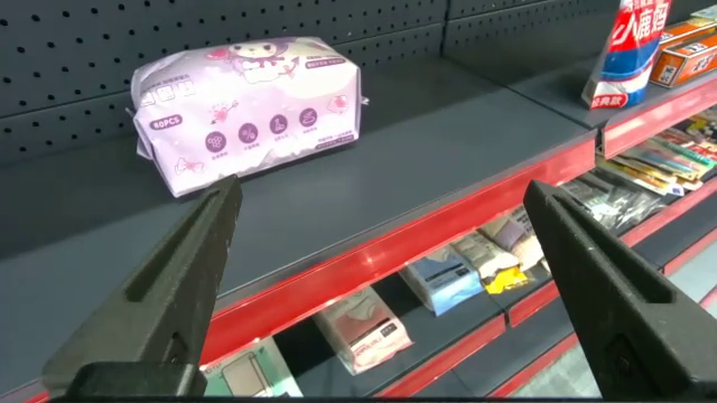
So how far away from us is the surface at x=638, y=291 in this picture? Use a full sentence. Seen from the camera, the surface at x=638, y=291 lies at a depth of 3.3 inches.
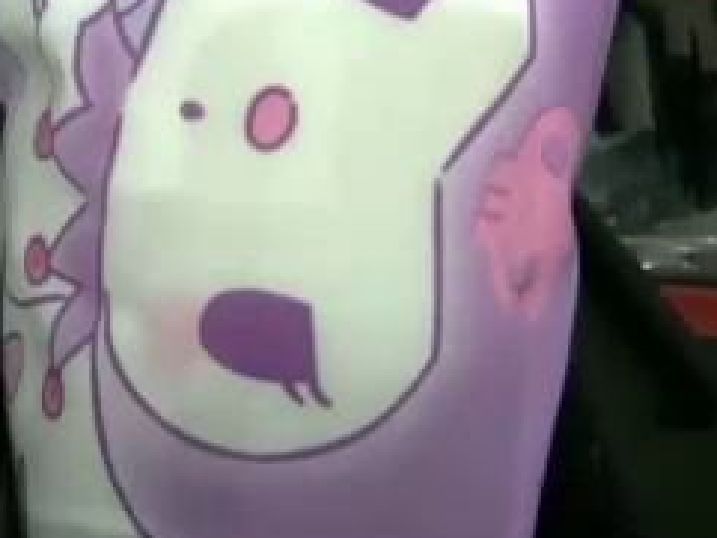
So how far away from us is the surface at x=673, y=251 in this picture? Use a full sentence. Seen from the camera, the surface at x=673, y=251 lies at a depth of 28.7 inches.
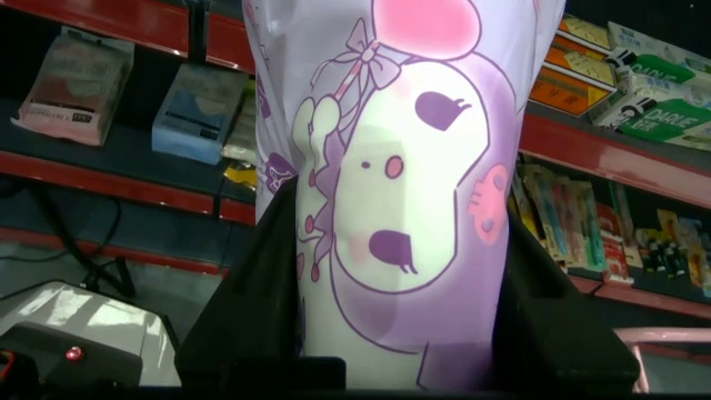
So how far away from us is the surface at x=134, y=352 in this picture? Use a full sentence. Seen from the camera, the surface at x=134, y=352 lies at a depth of 31.3 inches.
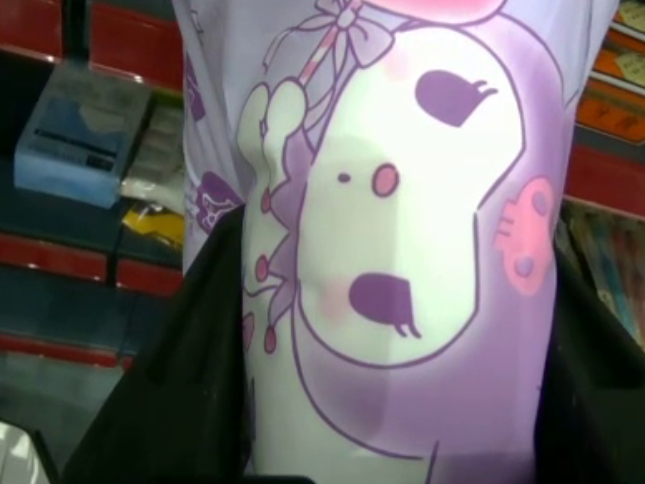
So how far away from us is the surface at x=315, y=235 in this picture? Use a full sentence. Seen from the camera, the surface at x=315, y=235 lies at a depth of 3.2 inches.
